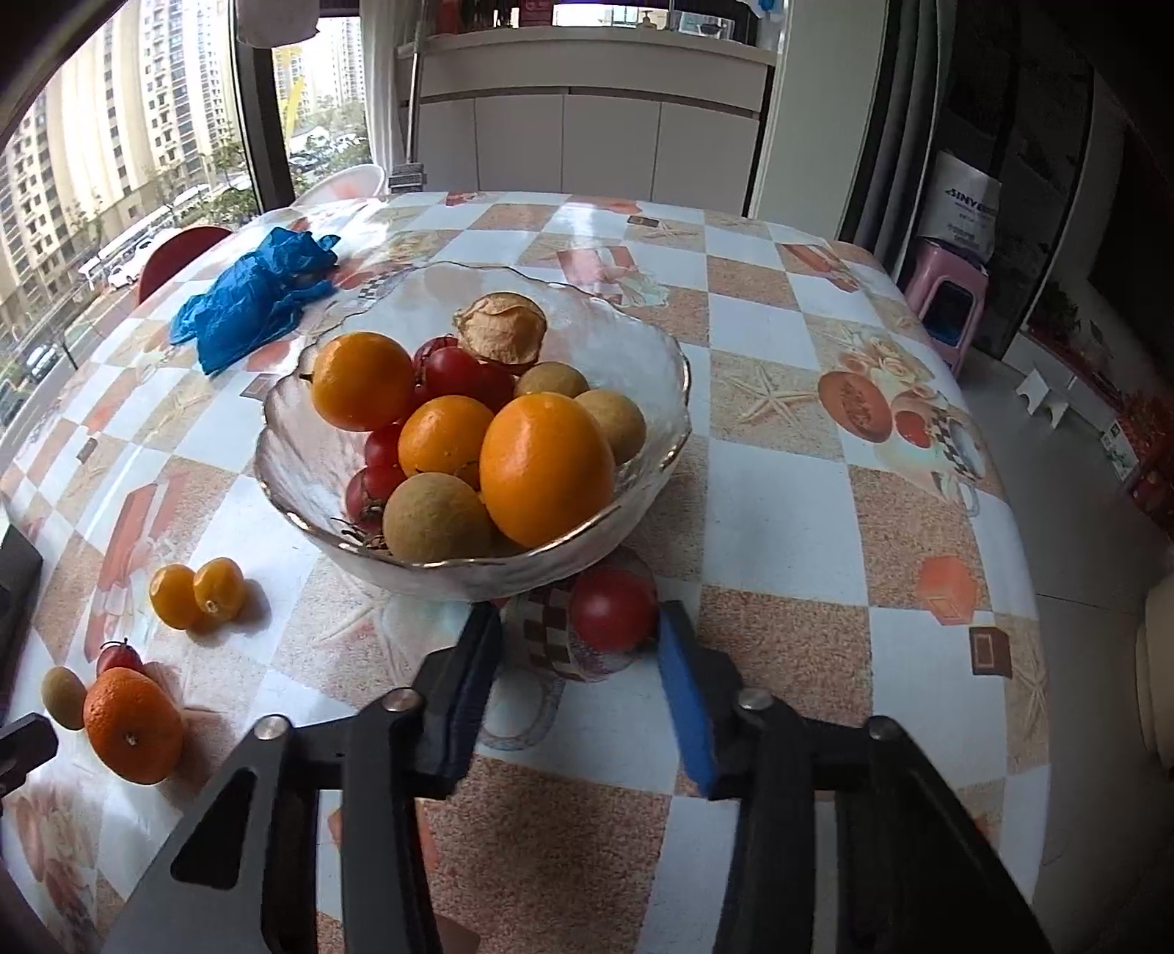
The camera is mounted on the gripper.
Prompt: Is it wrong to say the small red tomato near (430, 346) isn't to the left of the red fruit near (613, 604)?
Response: yes

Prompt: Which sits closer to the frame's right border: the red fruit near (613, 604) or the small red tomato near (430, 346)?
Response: the red fruit

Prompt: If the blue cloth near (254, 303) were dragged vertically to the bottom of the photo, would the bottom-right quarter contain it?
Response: no

